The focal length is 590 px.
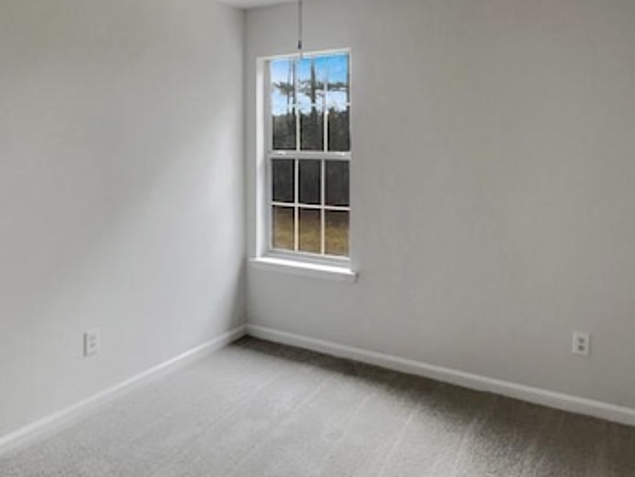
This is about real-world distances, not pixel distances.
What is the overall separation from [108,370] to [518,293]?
7.84 feet

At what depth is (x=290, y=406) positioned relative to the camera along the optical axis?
3301 millimetres

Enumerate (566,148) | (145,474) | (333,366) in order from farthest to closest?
(333,366)
(566,148)
(145,474)

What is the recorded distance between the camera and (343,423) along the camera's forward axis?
3112mm

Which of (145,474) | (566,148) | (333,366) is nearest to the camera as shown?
(145,474)

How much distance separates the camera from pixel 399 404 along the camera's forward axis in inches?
131

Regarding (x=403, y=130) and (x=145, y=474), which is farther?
(x=403, y=130)

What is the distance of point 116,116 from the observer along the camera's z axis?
10.9 feet

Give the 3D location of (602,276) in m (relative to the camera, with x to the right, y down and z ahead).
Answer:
(1.50, 0.20, 3.08)

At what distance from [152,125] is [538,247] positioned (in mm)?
2370

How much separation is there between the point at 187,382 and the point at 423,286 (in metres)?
1.59

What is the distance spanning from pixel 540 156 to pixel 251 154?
6.83 feet

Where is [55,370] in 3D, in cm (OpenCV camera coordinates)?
(-136, 69, 307)

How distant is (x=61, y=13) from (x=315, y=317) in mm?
2441

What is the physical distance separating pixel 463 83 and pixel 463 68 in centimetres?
8

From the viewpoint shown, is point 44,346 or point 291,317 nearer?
point 44,346

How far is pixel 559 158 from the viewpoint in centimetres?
315

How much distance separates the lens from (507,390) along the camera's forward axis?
11.2 feet

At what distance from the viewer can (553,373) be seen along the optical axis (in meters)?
3.28

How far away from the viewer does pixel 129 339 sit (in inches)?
138

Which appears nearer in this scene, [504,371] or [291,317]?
[504,371]

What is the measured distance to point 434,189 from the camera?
3.58 metres

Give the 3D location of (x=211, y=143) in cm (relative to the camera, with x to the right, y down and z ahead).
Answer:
(-73, -65, 405)
